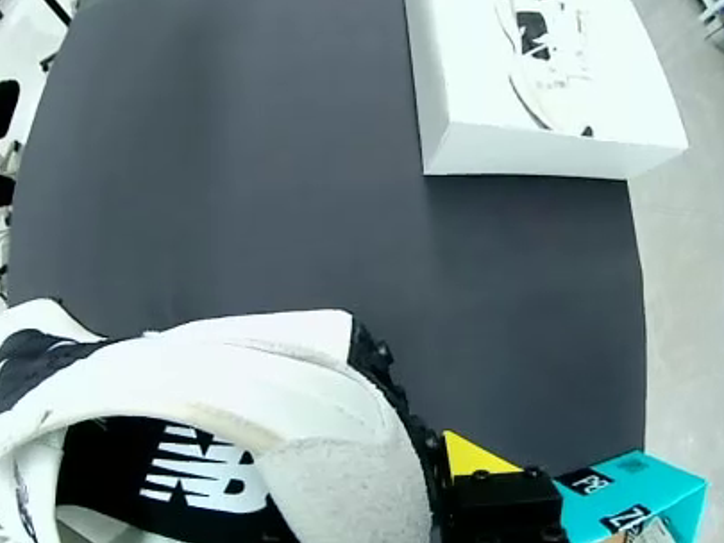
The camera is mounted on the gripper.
Pixel (515, 91) is how far from the camera? -> 44.4 cm
Which is the closer of the two, pixel (680, 254) or pixel (295, 91)? -> pixel (295, 91)
Could you check if pixel (217, 31) is closer to the camera than 30 cm? Yes or no? -> no
Please tell me the depth of pixel (622, 193) as seen from the camera. -> 43.9 cm
Let me know whether pixel (555, 68) is farther from the camera than 76 cm. Yes or no? -> no
How far away from the viewer does pixel (360, 165) sit? -> 43.5 cm
